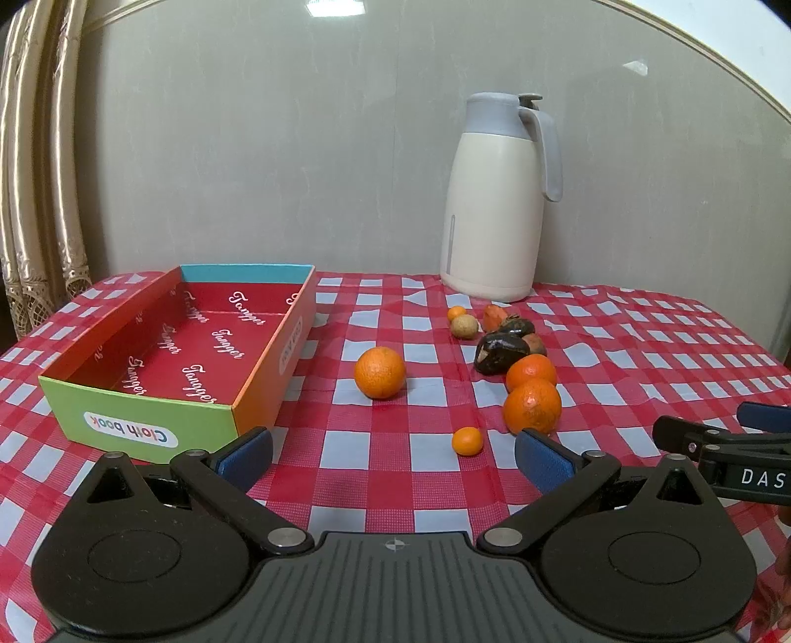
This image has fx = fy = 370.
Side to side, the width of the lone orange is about 3.8cm.
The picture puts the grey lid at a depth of 36.7cm.
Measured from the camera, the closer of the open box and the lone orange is the open box.
